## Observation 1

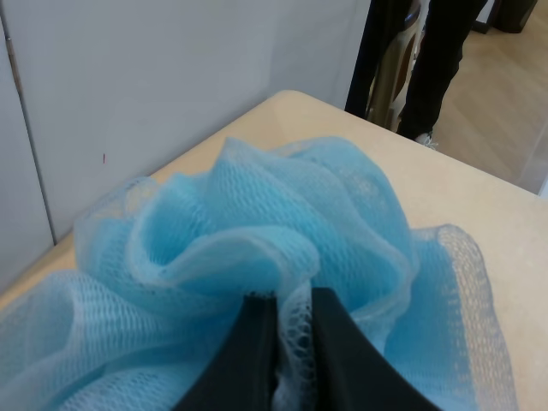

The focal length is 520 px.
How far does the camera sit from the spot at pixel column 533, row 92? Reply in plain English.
The distance between the lens and the spot at pixel column 533, row 92 is 2.53 metres.

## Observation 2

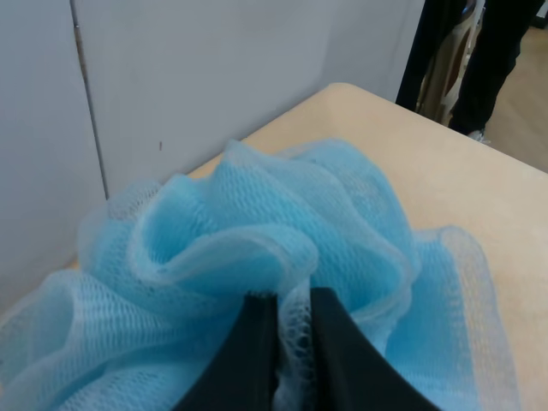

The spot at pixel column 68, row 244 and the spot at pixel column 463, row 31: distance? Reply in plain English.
Going straight from the spot at pixel column 68, row 244 to the spot at pixel column 463, row 31 covers 1.43 metres.

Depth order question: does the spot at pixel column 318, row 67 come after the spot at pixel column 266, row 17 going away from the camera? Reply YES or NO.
YES

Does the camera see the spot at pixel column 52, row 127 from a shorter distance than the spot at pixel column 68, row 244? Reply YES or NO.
YES

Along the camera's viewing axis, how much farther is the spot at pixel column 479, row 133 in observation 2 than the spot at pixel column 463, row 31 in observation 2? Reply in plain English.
How much farther the spot at pixel column 479, row 133 in observation 2 is than the spot at pixel column 463, row 31 in observation 2 from the camera: 0.29 metres.

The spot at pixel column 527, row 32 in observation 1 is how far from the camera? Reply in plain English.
The camera is separated from the spot at pixel column 527, row 32 in observation 1 by 3.10 metres.

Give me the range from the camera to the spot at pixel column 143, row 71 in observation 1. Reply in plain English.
The distance between the lens and the spot at pixel column 143, row 71 in observation 1 is 0.52 metres.

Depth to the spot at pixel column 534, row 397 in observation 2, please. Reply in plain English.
Along the camera's viewing axis, the spot at pixel column 534, row 397 in observation 2 is 0.44 metres out.

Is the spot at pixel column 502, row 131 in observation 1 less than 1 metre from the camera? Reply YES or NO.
NO

